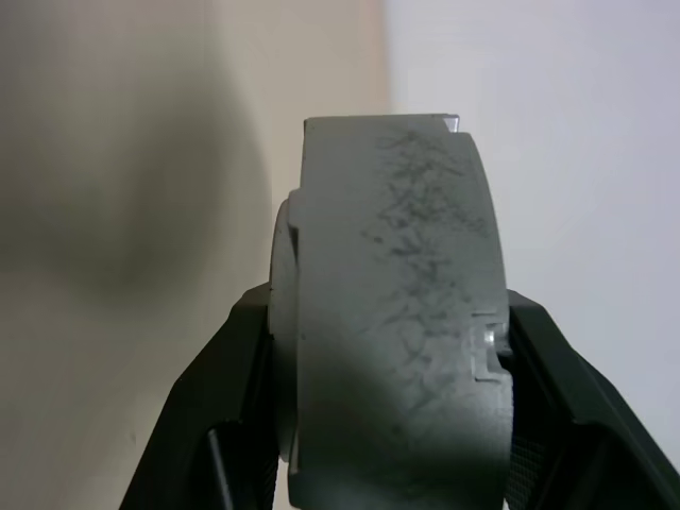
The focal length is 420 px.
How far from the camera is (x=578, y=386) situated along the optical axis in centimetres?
6.0

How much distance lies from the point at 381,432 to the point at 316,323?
18 millimetres

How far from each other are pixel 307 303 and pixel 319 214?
15mm

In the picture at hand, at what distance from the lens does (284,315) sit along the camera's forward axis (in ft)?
0.23

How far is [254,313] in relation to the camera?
0.07 m

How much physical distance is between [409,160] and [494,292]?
2.7cm

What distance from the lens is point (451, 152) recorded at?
7.6 centimetres

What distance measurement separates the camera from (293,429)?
0.222 feet

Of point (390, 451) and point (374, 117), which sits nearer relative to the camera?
point (390, 451)

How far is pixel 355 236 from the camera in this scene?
0.215 feet

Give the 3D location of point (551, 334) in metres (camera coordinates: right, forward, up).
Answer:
(0.036, 0.069, -0.013)

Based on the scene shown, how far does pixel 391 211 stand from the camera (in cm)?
6.8

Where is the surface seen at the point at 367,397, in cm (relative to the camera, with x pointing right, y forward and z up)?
(0.4, 5.8, -2.0)

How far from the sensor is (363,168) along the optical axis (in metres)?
0.07

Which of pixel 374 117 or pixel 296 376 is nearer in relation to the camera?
pixel 296 376

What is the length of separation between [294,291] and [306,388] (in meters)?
0.02

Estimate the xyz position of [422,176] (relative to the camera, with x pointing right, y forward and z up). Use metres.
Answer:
(0.014, 0.072, 0.014)

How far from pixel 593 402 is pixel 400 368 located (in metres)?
0.03

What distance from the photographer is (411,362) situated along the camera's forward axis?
60 mm
